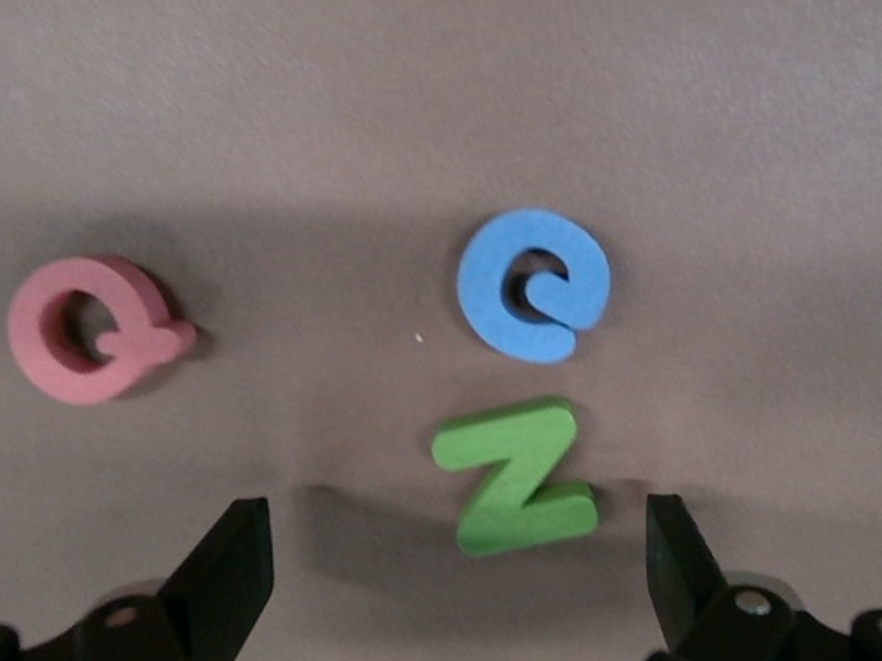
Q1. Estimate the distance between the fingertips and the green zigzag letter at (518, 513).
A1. I'd put it at 2.0 centimetres.

